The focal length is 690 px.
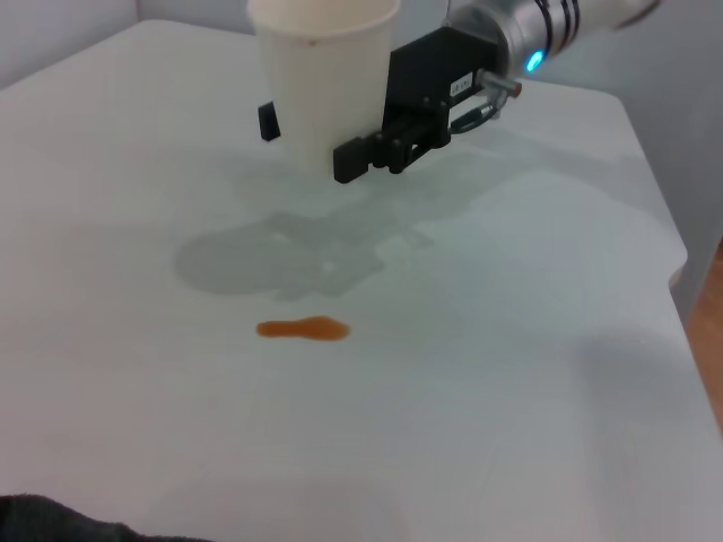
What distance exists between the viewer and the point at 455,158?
0.61 meters

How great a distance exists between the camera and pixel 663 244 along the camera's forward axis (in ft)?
1.71

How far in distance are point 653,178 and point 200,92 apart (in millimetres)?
432

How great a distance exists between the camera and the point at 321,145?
34.0 centimetres

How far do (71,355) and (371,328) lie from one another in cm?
15.8

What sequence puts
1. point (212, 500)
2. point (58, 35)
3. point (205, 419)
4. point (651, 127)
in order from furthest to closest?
point (651, 127) → point (58, 35) → point (205, 419) → point (212, 500)

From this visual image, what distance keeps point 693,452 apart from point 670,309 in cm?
12.9

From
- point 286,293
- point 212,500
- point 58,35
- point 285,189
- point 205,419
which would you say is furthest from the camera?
point 58,35

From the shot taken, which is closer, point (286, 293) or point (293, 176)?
point (286, 293)

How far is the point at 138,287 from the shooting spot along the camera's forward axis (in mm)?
398

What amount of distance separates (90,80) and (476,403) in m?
0.51

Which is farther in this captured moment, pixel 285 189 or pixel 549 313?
pixel 285 189

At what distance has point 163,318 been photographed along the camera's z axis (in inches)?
14.85

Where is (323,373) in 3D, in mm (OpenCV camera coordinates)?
(-16, 51, 356)

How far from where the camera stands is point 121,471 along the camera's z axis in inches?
11.43

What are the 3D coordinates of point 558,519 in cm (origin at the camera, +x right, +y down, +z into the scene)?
(8.7, 10.5, 29.6)

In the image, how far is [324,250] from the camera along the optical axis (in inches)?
18.00

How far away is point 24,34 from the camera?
25.18 inches

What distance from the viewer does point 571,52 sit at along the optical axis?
805 millimetres

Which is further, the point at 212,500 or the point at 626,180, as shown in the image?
the point at 626,180

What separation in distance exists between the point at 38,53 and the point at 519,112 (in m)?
0.48

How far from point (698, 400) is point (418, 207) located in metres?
0.24

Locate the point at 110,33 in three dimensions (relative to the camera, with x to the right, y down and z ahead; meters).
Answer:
(-0.277, -0.274, 0.790)
